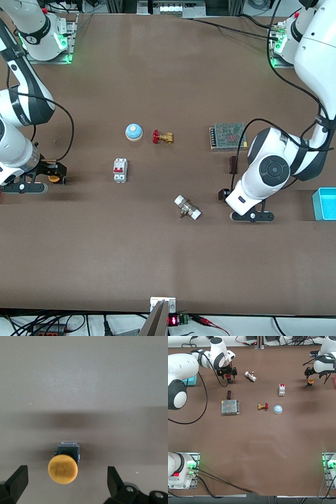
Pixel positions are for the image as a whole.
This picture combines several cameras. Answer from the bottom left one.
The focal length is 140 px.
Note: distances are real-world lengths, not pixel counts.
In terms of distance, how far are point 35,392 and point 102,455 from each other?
166mm

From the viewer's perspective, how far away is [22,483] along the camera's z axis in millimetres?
133

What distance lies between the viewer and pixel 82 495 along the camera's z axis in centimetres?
26.4

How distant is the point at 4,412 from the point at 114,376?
0.668 ft

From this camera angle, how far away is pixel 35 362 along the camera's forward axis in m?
0.23

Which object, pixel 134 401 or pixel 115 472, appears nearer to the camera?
pixel 115 472

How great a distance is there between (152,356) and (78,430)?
182 millimetres

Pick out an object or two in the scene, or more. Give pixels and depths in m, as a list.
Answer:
- yellow button (63, 468): 0.171 m

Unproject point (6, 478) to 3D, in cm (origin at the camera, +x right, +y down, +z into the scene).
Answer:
(-14.7, 11.1, 24.8)

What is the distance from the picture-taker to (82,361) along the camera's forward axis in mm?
231

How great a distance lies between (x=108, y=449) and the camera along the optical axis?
0.836 feet

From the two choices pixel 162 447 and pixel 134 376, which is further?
pixel 162 447

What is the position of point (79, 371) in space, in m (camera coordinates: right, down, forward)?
(-0.007, -0.083, 0.233)

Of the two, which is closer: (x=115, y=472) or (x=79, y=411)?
(x=115, y=472)

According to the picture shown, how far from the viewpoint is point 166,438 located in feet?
0.85

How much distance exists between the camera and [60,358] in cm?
22.8

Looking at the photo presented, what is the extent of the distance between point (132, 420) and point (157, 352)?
12.4 centimetres

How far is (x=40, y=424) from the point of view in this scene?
0.24m
